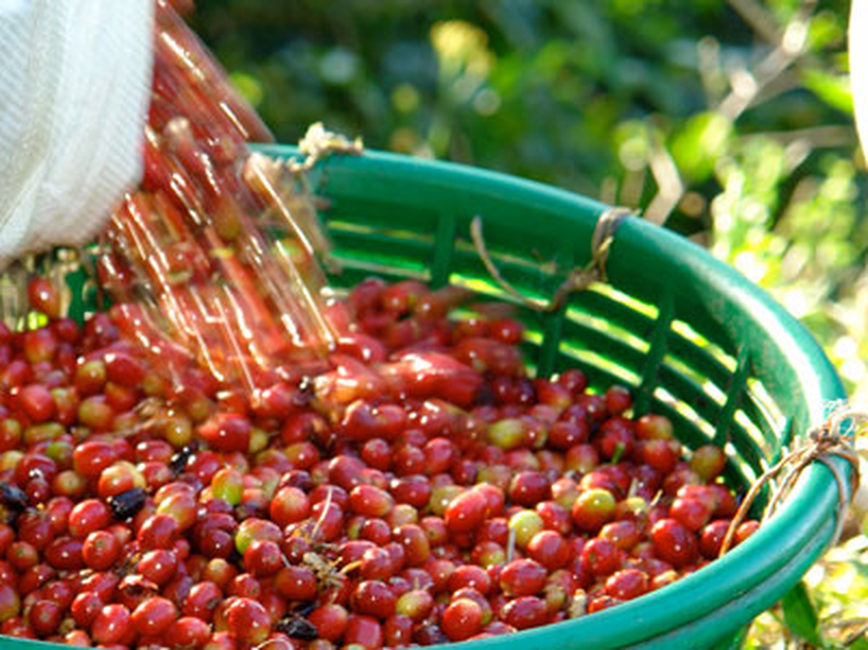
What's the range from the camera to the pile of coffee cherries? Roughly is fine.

874 mm

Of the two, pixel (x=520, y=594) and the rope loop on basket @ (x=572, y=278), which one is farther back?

The rope loop on basket @ (x=572, y=278)

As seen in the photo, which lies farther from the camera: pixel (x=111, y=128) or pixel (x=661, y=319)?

Pixel (x=661, y=319)

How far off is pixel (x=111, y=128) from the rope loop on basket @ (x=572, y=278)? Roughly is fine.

300 mm

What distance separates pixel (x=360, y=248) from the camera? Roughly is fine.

1044 mm

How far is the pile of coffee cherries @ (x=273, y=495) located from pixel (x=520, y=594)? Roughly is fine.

103 mm

